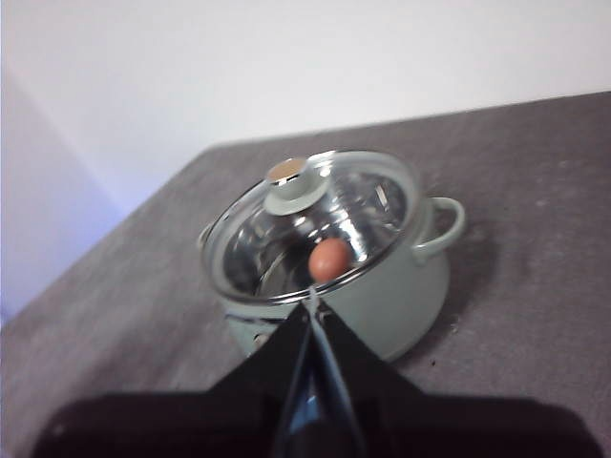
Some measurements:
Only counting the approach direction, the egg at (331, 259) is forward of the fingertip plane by 11.8 inches.
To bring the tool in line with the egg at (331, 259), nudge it right.
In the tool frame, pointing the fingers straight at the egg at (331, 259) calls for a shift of 0.8 inches to the right and 4.9 inches down.
